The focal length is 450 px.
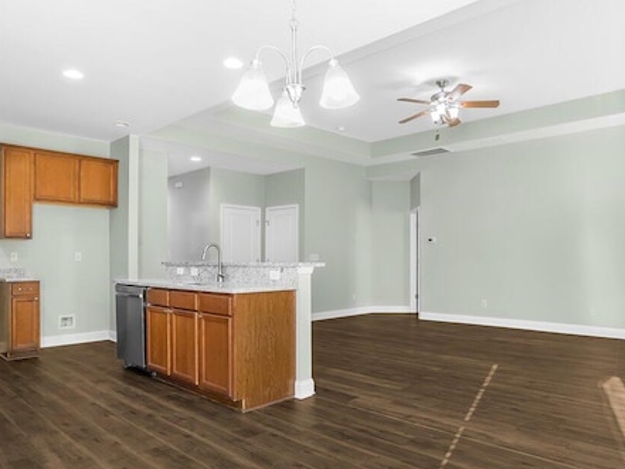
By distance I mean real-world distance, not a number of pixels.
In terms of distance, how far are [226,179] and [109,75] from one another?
4.50 meters

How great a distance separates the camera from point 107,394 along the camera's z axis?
3.72 meters

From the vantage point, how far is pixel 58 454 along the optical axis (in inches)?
102

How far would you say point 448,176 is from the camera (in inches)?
308

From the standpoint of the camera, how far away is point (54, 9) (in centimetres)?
307

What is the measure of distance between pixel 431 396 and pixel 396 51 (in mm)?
3228

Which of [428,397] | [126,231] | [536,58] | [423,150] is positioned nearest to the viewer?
[428,397]

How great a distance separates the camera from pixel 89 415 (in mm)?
3219

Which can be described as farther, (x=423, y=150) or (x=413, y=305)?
(x=413, y=305)

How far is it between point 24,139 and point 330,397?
16.1ft

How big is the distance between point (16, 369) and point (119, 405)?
6.43ft

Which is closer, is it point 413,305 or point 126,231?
point 126,231

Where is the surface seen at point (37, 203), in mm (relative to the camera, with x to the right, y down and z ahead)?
(-3347, -366, 5699)

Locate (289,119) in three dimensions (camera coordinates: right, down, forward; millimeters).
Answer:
(-116, -598, 2431)

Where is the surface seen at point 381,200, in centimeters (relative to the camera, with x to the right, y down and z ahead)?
(142, -67, 923)

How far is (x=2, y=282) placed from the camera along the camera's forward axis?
5299 millimetres

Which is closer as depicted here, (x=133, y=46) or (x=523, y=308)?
(x=133, y=46)

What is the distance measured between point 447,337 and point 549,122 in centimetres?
320

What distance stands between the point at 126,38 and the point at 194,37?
508 mm

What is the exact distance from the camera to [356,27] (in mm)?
3234

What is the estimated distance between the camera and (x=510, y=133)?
6.47 m

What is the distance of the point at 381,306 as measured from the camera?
353 inches

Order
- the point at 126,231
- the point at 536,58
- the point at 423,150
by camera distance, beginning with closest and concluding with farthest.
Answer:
1. the point at 536,58
2. the point at 126,231
3. the point at 423,150
